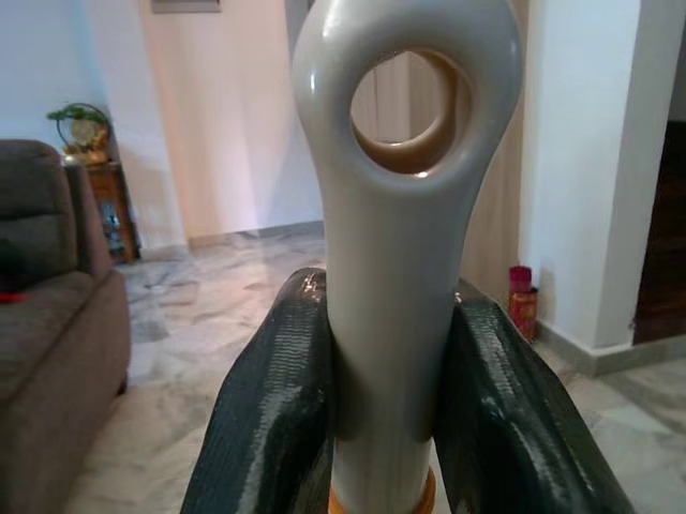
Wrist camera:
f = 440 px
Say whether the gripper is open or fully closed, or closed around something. Closed around a grey handle
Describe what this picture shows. A gripper with dark fingers holds a grey handle with a hole at its end, in a room with a marble-look floor, pale walls and a brown sofa on the left.
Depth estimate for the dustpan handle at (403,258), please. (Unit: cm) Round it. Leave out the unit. 6
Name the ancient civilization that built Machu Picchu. The Inca civilization built Machu Picchu.
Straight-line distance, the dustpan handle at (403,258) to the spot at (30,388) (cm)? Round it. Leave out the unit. 108
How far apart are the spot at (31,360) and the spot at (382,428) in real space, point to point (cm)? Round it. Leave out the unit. 106
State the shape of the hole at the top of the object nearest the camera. Round
